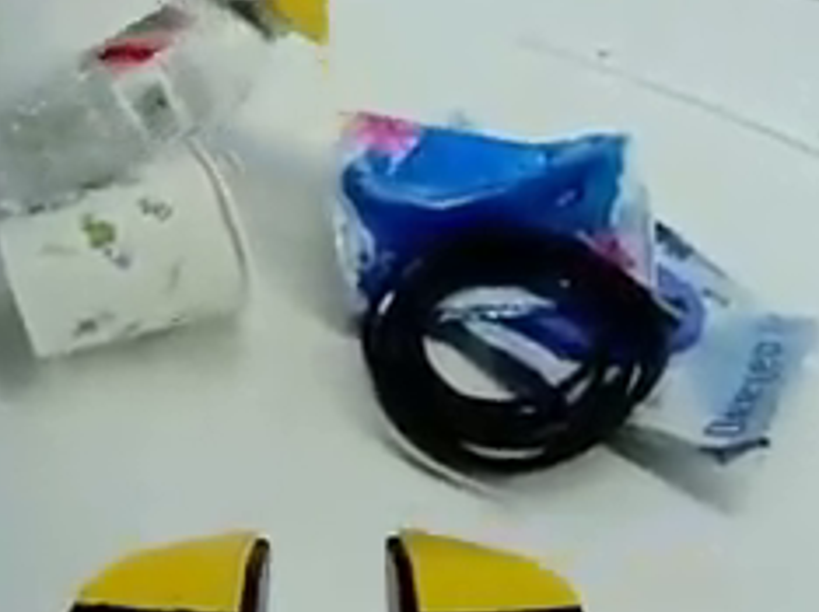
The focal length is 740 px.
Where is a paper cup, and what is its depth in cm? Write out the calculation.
Location: (127, 260)
Opposite edges: (16, 293), (235, 220)
Span in the image = sqrt((235 - 16)**2 + (293 - 220)**2) = 231 px
Actual span ~ 8.1 cm
Distance from the camera = focal length * actual span / span in the image = 740 * 8.1 / 231 = 25.9 cm
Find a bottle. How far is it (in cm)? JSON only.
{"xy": [169, 78], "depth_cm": 31.1}
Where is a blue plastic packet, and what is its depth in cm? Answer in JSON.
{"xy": [418, 183], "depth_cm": 31.4}
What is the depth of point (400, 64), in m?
0.505
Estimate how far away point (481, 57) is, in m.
0.528
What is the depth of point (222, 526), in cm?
21.5
